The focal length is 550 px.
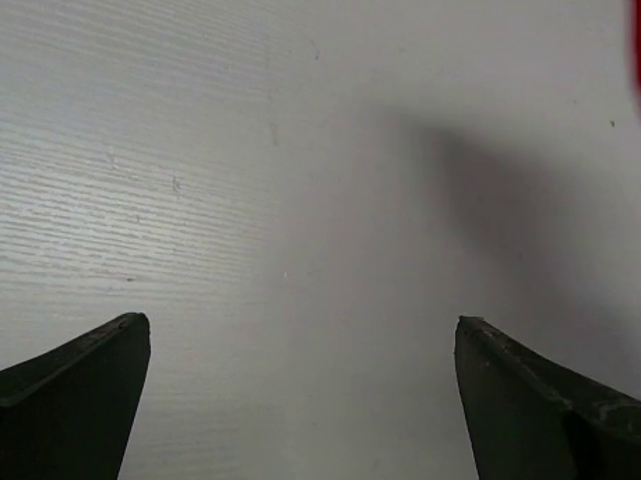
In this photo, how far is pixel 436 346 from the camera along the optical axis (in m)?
0.346

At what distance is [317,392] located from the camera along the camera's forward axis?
11.67 inches

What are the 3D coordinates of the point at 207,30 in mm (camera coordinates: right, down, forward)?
(-59, -110, 292)

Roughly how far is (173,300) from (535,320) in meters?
0.269

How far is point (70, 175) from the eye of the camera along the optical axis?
0.806ft

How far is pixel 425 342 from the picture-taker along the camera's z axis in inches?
13.45

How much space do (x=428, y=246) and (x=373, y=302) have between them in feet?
0.190

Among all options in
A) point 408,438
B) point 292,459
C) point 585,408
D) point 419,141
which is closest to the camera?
point 585,408

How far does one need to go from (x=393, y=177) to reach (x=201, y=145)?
124 millimetres

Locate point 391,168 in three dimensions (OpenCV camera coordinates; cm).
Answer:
(4.5, -4.5, 34.7)

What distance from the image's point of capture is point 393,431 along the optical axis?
0.319 meters

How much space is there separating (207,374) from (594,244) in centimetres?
34.4

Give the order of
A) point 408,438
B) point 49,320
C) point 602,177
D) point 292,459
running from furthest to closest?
1. point 602,177
2. point 408,438
3. point 292,459
4. point 49,320

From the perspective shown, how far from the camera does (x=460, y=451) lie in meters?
0.344

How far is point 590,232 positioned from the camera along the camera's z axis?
45.2 cm

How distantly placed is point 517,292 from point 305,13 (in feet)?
0.780

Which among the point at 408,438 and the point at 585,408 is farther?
the point at 408,438

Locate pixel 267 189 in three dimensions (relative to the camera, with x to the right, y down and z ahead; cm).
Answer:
(-2.9, -2.7, 29.8)

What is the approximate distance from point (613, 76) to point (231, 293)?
0.425 m

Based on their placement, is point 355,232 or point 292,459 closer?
point 292,459

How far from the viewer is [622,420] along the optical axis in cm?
7.6

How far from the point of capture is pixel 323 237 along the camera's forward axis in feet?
1.025

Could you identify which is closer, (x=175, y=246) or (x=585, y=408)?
(x=585, y=408)
